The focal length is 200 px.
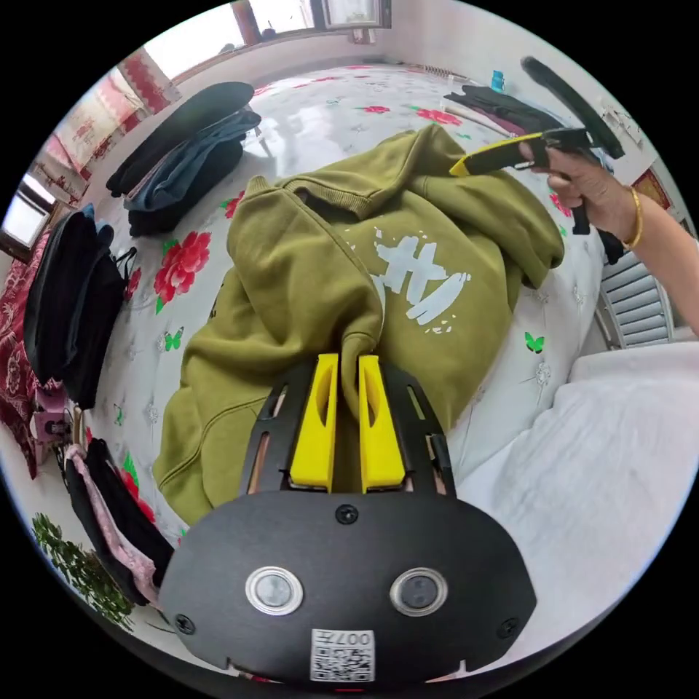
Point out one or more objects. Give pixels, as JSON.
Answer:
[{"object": "green long-sleeve shirt", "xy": [306, 269]}]

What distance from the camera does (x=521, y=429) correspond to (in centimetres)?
20.7

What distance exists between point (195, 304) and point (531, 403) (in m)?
0.517

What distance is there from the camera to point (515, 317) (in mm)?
229

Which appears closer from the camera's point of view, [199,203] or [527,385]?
[527,385]

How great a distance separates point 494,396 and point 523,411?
0.186 feet

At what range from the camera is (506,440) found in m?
0.208

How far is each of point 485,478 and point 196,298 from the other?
481 millimetres

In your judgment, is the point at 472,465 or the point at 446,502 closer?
the point at 446,502

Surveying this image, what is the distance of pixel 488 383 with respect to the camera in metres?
0.221

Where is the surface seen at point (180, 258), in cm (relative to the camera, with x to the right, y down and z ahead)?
(-32.7, -18.2, 27.6)

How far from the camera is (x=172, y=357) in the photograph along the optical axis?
9.89 inches

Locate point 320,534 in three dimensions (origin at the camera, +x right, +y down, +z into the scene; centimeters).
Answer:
(-0.9, 4.7, 4.1)

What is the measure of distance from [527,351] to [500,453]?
141 mm

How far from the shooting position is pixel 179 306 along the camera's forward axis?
26.2cm

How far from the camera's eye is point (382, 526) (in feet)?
0.142

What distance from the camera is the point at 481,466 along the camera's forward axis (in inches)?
7.98
